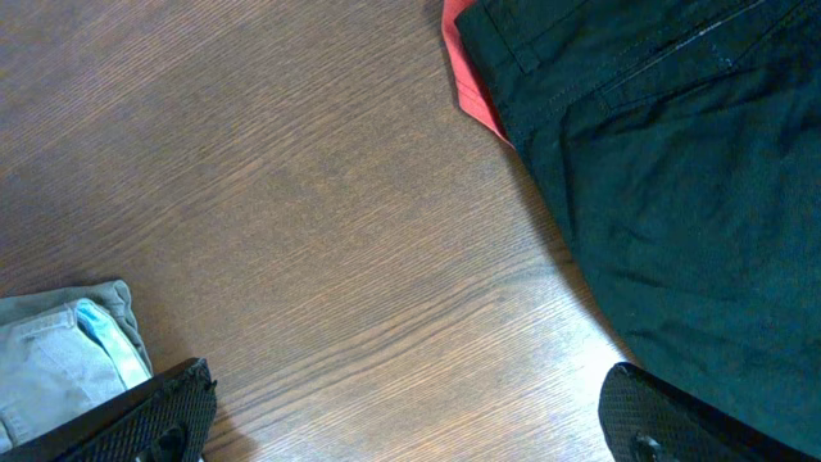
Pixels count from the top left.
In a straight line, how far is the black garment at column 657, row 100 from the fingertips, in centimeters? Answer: 25.4 cm
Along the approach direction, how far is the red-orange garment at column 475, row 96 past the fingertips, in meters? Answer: 0.234 m
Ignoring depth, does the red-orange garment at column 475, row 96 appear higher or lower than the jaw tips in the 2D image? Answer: higher
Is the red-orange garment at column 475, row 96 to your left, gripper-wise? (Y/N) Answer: N
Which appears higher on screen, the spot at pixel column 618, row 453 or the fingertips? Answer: the fingertips
